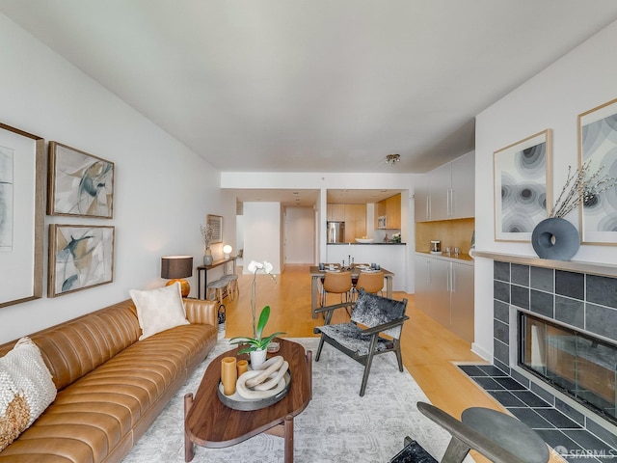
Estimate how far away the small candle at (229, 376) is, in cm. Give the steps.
Opposite edges: (229, 356), (229, 395)
Real size ~ 22.2 cm
Size in the image = 395 - 356 = 39 px
Focal length ~ 260 px
Depth = focal length * real size / size in the image = 260 * 22.2 / 39 = 148.0 cm
